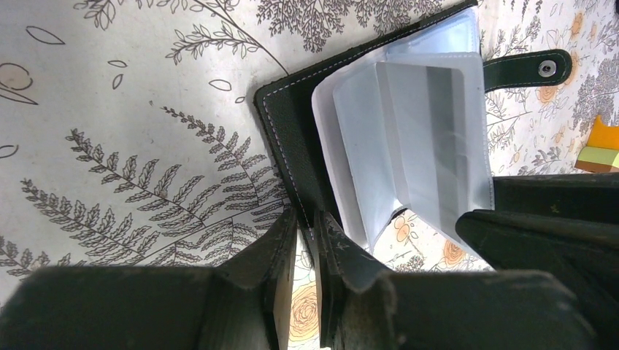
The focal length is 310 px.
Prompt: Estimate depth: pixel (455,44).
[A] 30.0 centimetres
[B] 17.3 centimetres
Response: B

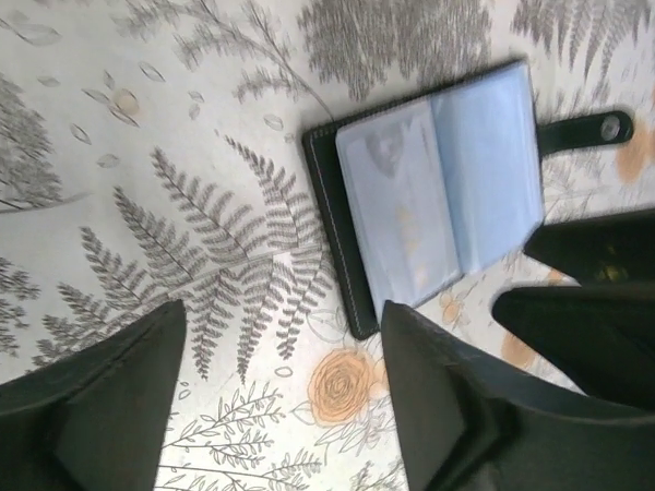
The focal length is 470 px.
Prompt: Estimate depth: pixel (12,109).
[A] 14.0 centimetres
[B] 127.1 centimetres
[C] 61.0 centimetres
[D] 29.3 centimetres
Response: A

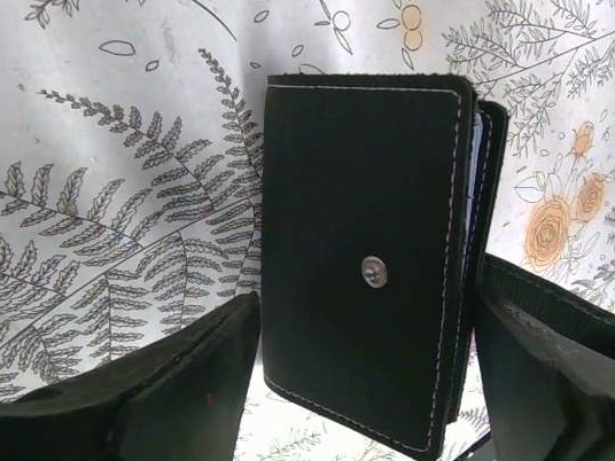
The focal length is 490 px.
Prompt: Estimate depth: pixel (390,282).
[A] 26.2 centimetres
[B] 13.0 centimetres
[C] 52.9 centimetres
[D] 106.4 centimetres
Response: B

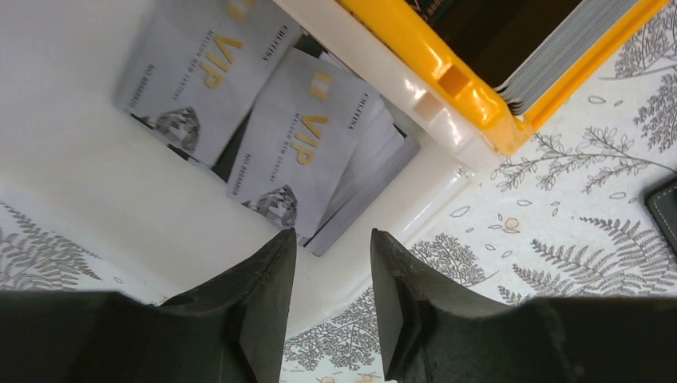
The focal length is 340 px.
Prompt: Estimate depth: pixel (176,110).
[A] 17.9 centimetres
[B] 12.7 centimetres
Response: A

